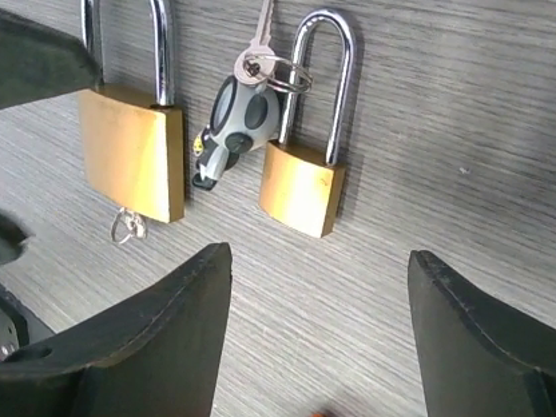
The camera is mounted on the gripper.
Depth to point (505, 226), please. Give it in mm. 145 millimetres
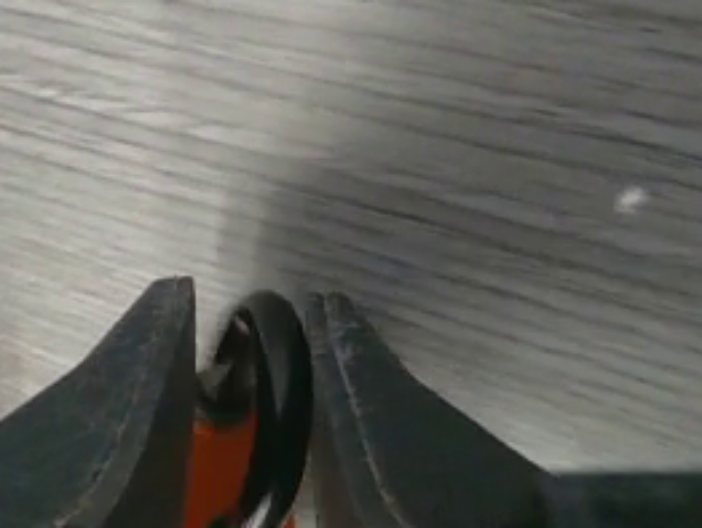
Depth to point (304, 6), please. Give it in mm. 133 millimetres
